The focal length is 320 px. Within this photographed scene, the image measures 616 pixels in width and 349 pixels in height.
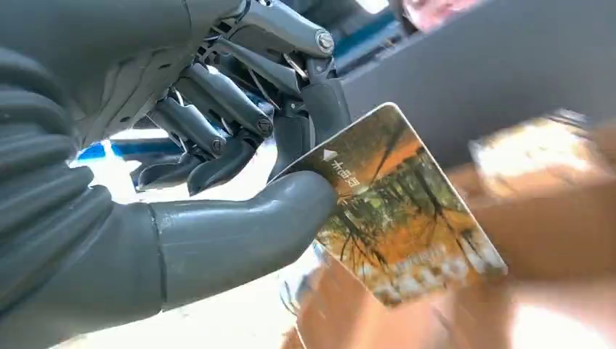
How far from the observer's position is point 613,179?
0.111 m
